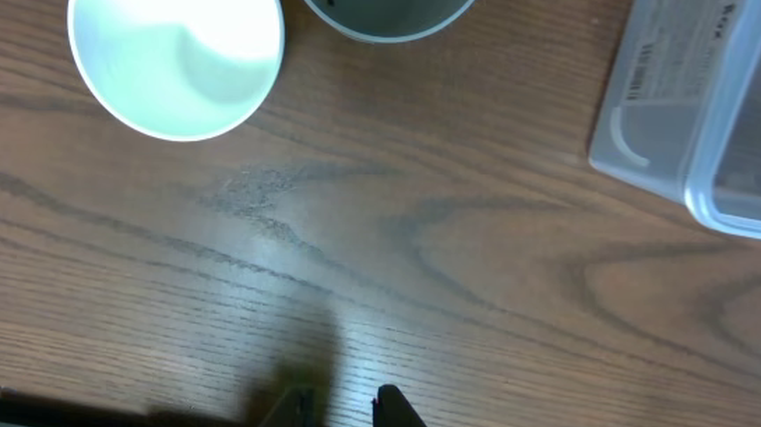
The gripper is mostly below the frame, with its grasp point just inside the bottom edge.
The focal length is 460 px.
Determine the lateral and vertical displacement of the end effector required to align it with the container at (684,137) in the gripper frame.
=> Right: 13.9 cm, then up: 3.3 cm.
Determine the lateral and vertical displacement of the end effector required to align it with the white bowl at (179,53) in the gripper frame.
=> Left: 7.8 cm, then up: 6.0 cm.
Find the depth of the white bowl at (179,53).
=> 22.9 cm.
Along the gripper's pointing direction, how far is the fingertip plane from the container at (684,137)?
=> 10.8 cm.
